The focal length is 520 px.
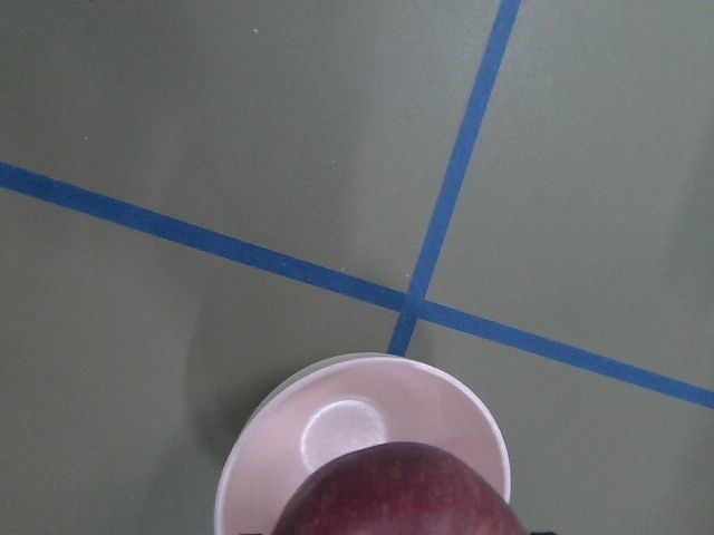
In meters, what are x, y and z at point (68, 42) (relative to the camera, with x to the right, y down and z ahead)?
(-0.119, -0.094, 0.213)

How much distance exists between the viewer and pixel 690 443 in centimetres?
31.2

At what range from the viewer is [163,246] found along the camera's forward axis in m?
0.231

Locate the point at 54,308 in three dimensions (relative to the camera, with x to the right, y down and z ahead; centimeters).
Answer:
(-13.1, 1.7, 22.4)

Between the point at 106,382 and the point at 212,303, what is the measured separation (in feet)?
0.191

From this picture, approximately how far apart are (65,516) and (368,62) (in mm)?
251

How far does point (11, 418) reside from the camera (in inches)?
8.87

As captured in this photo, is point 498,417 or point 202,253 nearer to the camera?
point 202,253

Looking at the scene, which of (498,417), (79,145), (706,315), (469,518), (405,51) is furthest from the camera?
(706,315)

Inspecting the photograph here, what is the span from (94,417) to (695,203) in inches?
13.06

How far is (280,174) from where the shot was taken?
239 mm

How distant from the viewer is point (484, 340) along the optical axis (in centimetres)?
27.3

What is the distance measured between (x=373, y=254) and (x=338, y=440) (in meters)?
0.091

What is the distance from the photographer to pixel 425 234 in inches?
10.18

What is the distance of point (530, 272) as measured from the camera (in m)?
0.274

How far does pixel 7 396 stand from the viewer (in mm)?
224

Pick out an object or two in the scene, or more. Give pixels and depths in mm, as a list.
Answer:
- bowl (335,429): 244 mm
- apple (397,493): 152 mm

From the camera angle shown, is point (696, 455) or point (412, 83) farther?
point (696, 455)
